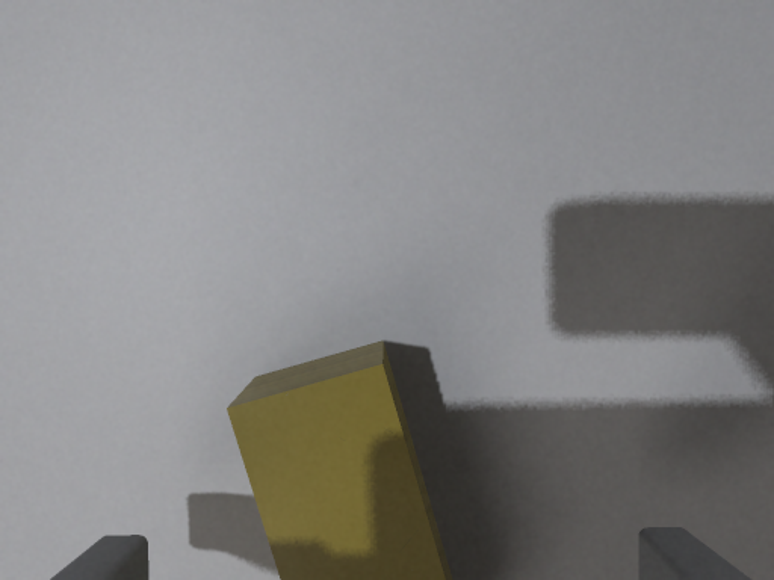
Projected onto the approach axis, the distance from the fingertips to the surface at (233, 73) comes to two centimetres.
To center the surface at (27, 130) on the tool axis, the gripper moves seven centimetres to the left and eight centimetres up.
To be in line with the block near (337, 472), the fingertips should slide one centimetre to the left.
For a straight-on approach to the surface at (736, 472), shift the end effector seven centimetres to the right and one centimetre up.
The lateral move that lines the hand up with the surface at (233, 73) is three centimetres to the left.
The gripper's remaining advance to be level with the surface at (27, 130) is two centimetres.
